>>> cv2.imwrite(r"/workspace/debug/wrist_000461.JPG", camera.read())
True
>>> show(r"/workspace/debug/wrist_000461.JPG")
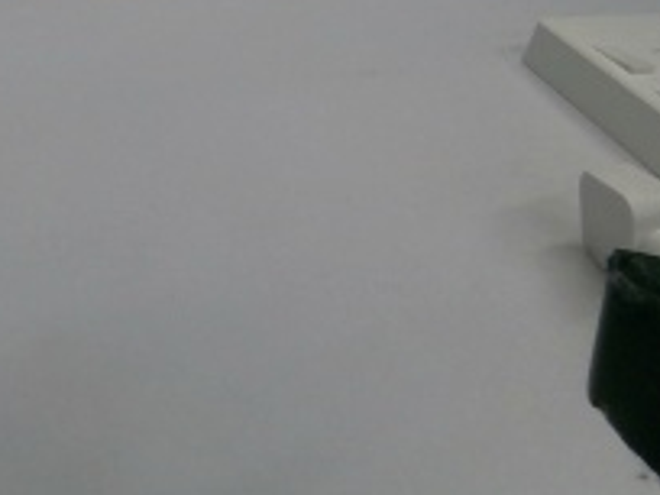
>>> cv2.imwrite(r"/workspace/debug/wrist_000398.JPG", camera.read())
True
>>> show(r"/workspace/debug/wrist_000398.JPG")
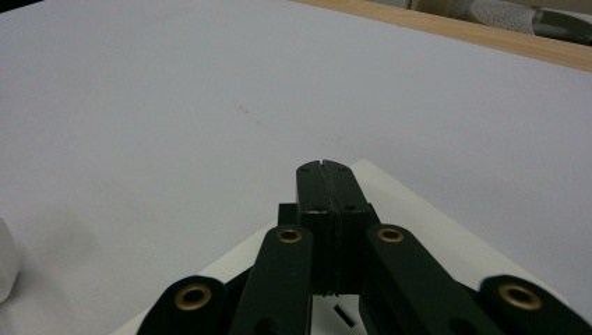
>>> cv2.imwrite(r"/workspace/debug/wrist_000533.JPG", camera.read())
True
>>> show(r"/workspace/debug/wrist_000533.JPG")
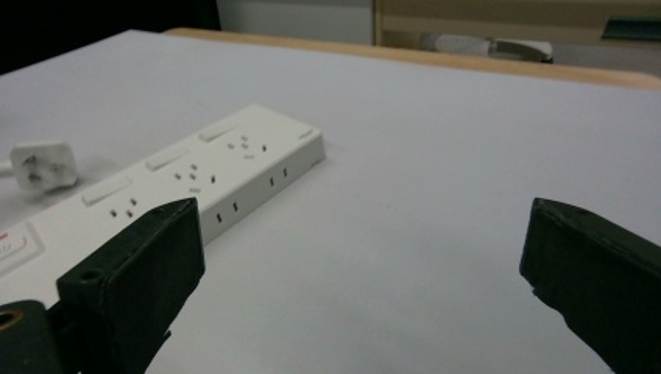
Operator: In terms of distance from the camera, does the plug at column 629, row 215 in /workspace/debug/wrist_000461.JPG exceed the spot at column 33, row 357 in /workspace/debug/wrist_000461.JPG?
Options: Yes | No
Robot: Yes
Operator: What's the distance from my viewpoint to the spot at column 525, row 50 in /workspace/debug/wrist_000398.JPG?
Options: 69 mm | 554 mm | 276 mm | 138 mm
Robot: 276 mm
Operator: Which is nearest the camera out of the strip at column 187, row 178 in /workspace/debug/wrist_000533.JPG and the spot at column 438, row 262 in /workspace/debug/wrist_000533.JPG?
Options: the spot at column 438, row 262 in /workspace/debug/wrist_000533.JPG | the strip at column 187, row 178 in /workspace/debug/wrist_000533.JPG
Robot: the spot at column 438, row 262 in /workspace/debug/wrist_000533.JPG
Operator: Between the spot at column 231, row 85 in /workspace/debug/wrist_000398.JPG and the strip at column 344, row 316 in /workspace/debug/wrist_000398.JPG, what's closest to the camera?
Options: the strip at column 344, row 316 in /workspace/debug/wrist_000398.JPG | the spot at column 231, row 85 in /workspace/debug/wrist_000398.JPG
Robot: the strip at column 344, row 316 in /workspace/debug/wrist_000398.JPG
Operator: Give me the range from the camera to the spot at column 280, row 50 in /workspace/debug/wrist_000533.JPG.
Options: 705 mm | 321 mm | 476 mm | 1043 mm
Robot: 476 mm
